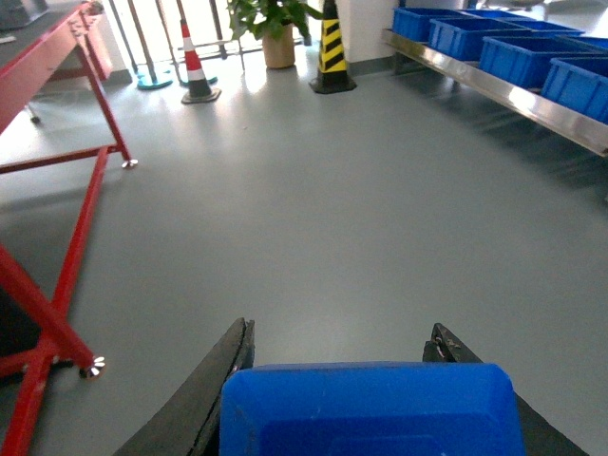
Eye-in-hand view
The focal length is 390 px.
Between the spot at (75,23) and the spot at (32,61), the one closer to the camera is the spot at (32,61).
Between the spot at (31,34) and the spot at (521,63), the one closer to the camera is the spot at (31,34).
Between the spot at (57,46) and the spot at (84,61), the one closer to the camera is the spot at (57,46).
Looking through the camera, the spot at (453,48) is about 226 cm away.
